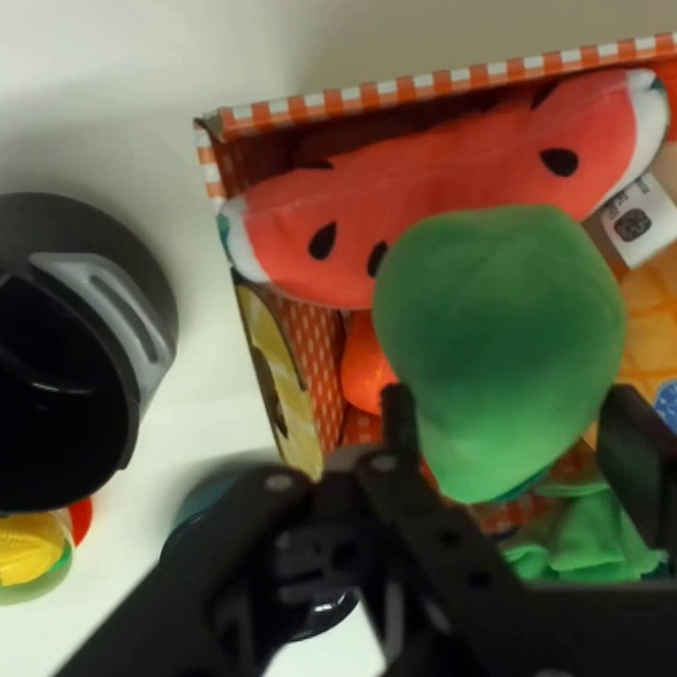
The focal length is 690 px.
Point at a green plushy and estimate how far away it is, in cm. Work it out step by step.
Location: (498, 301)
Opposite edges: (458, 211), (555, 459)
Size in the image = √((555 - 458)² + (459 - 211)²) = 266 px
True size ≈ 6.3 cm
Distance from the camera = focal length × true size / size in the image = 690 × 6.3 / 266 = 16.3 cm
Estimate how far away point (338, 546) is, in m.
0.118
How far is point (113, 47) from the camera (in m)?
0.275
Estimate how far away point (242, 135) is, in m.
0.216
